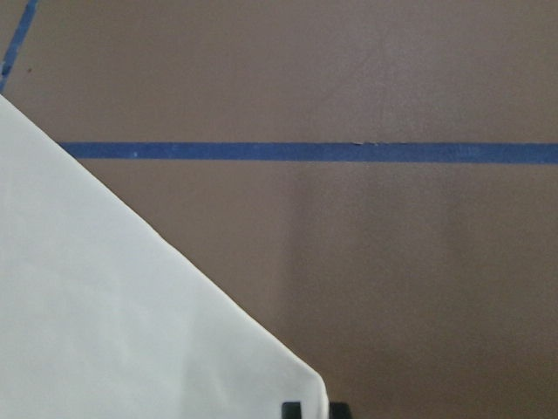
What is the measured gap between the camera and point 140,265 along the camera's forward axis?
0.642 feet

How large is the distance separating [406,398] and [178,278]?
0.363ft

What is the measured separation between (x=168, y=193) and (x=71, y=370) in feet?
0.306

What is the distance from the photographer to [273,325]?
0.573 ft

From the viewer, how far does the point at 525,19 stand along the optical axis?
0.668ft

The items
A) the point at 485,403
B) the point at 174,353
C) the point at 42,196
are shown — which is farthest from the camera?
the point at 42,196

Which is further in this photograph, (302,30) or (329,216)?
(302,30)

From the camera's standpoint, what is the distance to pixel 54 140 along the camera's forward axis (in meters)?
0.235

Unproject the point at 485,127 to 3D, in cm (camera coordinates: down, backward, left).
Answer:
(-3.8, -18.8, -9.6)

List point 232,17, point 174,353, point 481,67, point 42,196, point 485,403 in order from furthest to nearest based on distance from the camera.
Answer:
point 232,17 → point 42,196 → point 481,67 → point 174,353 → point 485,403

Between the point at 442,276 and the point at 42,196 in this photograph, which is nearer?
the point at 442,276

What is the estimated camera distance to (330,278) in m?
0.177

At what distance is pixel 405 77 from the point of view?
20.5 cm

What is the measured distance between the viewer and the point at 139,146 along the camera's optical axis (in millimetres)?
222

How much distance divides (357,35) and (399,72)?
34mm

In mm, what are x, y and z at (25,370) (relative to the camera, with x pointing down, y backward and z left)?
(76, -188, 119)

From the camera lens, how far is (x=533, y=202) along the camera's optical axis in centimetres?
17.2

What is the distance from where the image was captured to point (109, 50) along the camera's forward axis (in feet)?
0.826

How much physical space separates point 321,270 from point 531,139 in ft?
0.366

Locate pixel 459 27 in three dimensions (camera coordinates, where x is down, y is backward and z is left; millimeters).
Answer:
(-94, -209, -93)

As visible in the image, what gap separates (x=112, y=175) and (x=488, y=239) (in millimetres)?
188

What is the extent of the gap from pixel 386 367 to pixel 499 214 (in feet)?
0.264

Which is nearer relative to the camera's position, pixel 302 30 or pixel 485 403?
pixel 485 403
